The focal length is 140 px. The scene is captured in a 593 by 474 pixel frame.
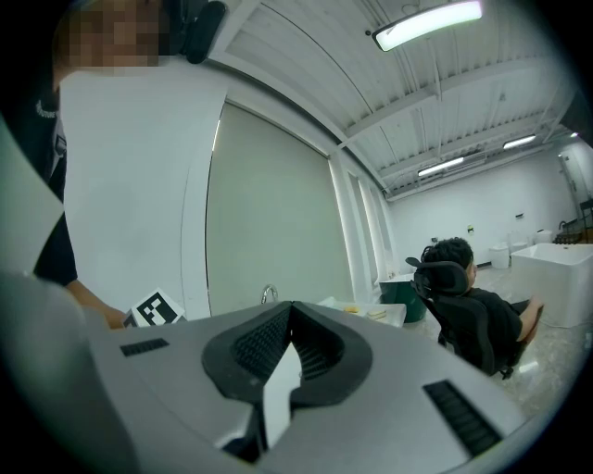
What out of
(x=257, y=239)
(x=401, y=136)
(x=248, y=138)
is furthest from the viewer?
(x=401, y=136)

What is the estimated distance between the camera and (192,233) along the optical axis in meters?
0.481

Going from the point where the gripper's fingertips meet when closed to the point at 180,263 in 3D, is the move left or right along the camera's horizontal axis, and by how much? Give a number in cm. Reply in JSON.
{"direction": "left", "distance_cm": 42.7}

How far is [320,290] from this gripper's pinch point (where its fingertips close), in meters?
1.174

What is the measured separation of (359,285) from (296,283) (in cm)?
94.3

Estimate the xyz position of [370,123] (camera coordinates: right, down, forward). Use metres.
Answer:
(1.015, -1.507, 1.492)

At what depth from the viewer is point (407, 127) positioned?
5.228 feet

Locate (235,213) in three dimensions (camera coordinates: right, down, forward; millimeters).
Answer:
(-367, -122, 808)

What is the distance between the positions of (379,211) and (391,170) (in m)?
1.040

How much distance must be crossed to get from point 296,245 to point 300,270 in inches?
7.81

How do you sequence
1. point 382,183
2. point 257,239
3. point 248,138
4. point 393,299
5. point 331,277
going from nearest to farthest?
point 257,239 < point 248,138 < point 331,277 < point 393,299 < point 382,183

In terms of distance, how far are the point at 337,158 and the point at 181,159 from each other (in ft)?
6.246

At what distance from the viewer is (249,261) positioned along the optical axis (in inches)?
31.53

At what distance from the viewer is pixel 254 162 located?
98.7 cm

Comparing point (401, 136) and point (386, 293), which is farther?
point (401, 136)

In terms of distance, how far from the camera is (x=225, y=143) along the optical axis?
0.840 metres

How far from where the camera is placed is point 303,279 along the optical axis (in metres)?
1.064

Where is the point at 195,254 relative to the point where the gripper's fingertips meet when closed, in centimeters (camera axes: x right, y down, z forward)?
(-38.6, 2.8, 36.6)

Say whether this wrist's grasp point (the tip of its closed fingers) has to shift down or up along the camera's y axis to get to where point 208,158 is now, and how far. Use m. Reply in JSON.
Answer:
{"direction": "up", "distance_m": 0.423}

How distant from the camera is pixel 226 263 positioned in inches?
27.83

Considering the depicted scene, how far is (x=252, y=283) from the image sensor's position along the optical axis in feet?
2.560

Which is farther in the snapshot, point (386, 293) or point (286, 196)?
point (386, 293)

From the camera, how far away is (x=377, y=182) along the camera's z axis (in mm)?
3264

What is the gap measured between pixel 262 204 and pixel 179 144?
0.616 metres

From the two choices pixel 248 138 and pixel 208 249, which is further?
pixel 248 138

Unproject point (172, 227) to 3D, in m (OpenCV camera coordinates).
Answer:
(-0.474, -0.023, 0.435)

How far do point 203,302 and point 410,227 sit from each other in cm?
477.1
